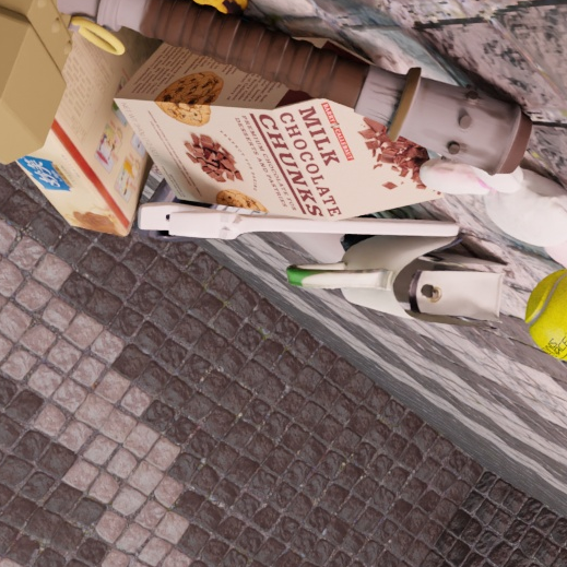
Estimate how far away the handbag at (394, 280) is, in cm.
86.4
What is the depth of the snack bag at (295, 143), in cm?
65.6
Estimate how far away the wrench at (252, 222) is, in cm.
74.6
